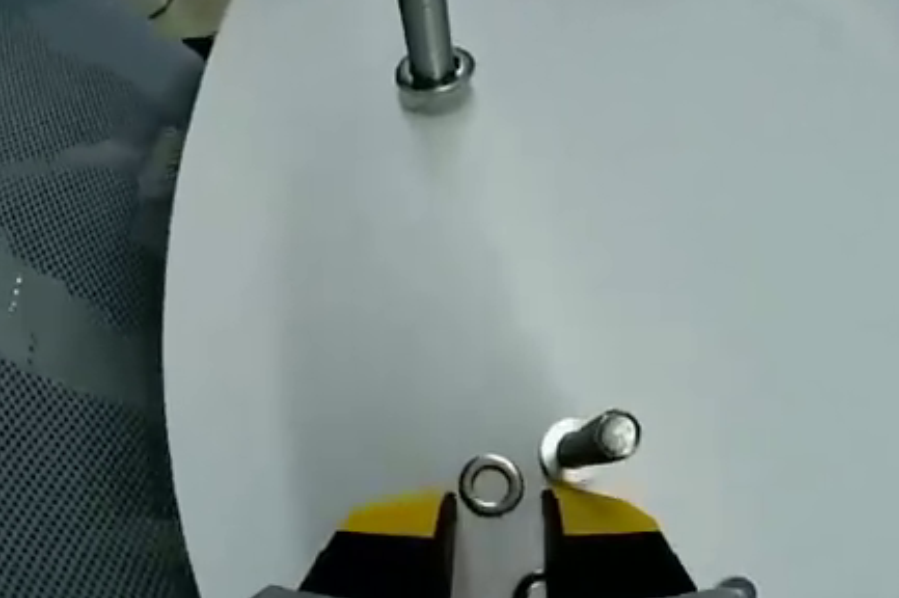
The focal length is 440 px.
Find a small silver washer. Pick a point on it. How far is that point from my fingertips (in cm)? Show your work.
Where the fingertips would meet: pixel (510, 479), depth ≈ 12.8 cm
Small silver washer: pixel (486, 464), depth ≈ 13.3 cm
Ahead = object depth − fingertip depth = 13.3 − 12.8 = 0.5 cm
Right of the fingertips ≈ -0.7 cm
Down from the fingertips ≈ -0.3 cm
Total distance = √(ahead² + right² + down²) = √(0.5² + (-0.7)² + (-0.3)²) = 0.9 cm
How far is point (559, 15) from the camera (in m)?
0.229
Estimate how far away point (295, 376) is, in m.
0.149
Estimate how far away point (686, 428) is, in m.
0.132
